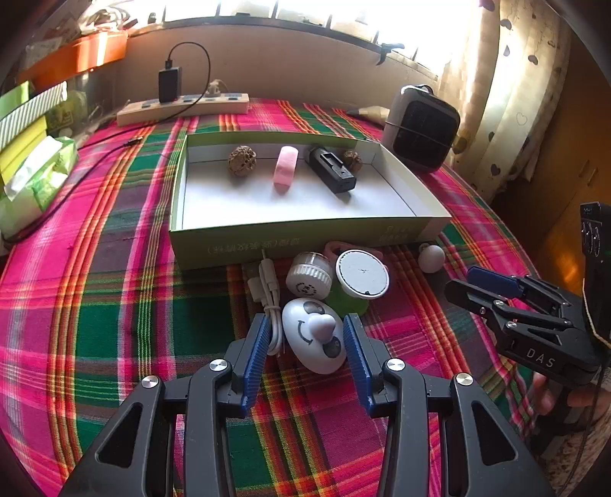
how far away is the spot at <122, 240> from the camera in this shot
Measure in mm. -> 143
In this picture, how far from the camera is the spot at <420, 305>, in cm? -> 16.8
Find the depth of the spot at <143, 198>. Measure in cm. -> 17.5
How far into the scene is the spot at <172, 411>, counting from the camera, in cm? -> 6.0
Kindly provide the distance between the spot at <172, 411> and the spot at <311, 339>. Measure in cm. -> 7.2
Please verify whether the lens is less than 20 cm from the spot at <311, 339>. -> Yep
